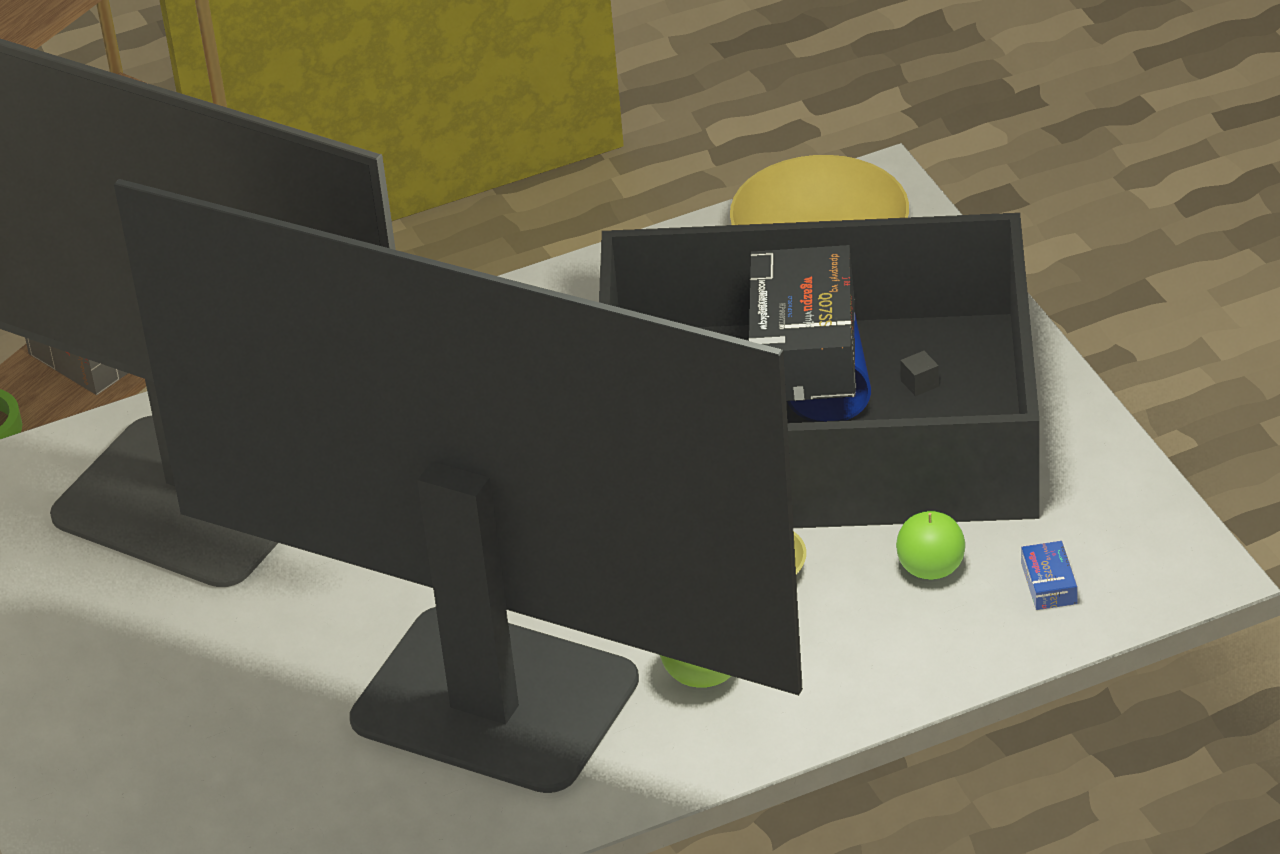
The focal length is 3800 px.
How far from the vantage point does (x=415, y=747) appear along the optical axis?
3.296 meters

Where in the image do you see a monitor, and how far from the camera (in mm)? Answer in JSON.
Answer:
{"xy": [476, 471], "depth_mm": 3151}

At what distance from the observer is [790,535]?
3.031 meters

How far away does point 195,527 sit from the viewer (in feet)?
11.572

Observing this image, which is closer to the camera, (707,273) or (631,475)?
(631,475)

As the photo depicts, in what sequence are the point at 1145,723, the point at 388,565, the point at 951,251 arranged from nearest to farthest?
the point at 388,565, the point at 951,251, the point at 1145,723

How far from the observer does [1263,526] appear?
4.480m

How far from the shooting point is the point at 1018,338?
138.88 inches

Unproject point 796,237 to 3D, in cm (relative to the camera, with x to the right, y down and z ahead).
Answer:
(15.0, -18.1, 362.9)

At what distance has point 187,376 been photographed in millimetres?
3243

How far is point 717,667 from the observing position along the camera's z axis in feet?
10.410

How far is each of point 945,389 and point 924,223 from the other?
6.27 inches

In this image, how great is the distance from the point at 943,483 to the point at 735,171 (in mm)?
1672

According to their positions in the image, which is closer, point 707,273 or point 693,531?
point 693,531

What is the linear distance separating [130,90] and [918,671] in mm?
850

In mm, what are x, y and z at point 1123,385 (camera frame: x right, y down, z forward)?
(597, -51, 4686)

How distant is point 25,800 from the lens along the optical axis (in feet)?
10.805

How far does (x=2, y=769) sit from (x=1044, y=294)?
1.905 meters
